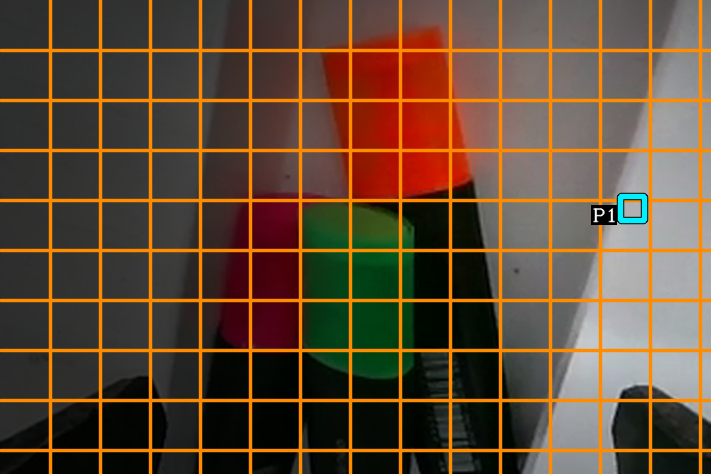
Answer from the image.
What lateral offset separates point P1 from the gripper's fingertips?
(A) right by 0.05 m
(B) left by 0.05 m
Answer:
(A)
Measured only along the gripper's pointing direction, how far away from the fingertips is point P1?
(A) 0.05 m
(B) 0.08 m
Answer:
(A)
